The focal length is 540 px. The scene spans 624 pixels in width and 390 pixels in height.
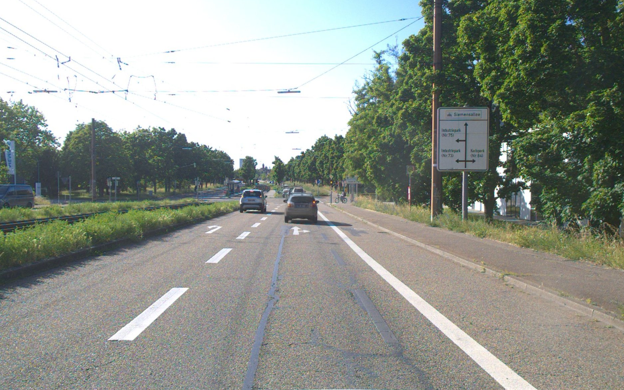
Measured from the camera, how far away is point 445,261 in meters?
12.1

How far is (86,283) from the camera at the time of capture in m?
8.62

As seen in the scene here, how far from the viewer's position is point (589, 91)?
1470cm

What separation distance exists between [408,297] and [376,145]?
102ft

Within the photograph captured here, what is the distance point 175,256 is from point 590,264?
9.01m

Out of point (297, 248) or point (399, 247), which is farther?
point (399, 247)

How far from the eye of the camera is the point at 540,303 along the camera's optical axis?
7.62 m

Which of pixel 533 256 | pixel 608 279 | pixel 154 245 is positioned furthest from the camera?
pixel 154 245

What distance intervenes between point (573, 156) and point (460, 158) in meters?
4.50

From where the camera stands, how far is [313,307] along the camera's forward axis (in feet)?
22.9

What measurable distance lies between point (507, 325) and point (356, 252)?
7.71 meters

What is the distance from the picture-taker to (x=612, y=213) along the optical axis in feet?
51.6

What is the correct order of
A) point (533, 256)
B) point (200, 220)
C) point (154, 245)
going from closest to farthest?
point (533, 256) < point (154, 245) < point (200, 220)

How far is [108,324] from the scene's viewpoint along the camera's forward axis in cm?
604

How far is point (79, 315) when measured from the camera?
21.0 feet

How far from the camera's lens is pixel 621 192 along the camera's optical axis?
51.3ft

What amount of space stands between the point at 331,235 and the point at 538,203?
8.22 m

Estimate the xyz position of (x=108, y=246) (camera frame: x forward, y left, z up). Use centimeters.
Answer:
(1357, 511, -122)

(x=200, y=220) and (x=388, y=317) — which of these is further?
(x=200, y=220)

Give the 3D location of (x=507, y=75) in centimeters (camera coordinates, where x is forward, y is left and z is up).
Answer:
(1958, -717, 417)

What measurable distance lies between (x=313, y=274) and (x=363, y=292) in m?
1.87

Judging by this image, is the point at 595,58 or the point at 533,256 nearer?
the point at 533,256

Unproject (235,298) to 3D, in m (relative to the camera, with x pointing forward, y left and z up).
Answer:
(7.51, 1.06, -1.38)
